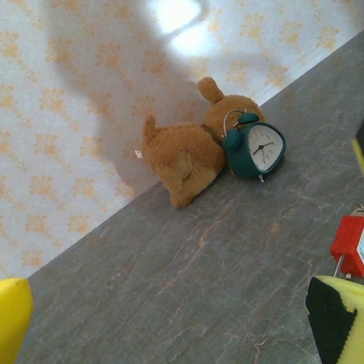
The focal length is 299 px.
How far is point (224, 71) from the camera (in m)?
0.651
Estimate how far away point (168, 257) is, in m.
0.477
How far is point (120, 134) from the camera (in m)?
0.654
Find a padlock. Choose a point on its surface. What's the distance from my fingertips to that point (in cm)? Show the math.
Where the fingertips would meet: at (164, 292), depth ≈ 9.4 cm
Padlock: at (353, 244), depth ≈ 27.3 cm
Ahead = object depth − fingertip depth = 27.3 − 9.4 = 17.9 cm
Right of the fingertips ≈ 17.6 cm
Down from the fingertips ≈ 2.2 cm
Total distance = √(ahead² + right² + down²) = √(17.9² + 17.6² + 2.2²) = 25.2 cm
